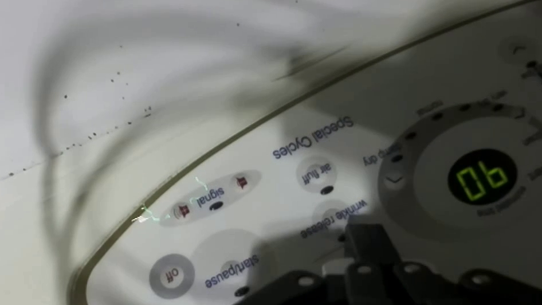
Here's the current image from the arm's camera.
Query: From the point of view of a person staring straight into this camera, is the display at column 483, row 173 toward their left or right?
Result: left
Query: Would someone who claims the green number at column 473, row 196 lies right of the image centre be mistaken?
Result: no
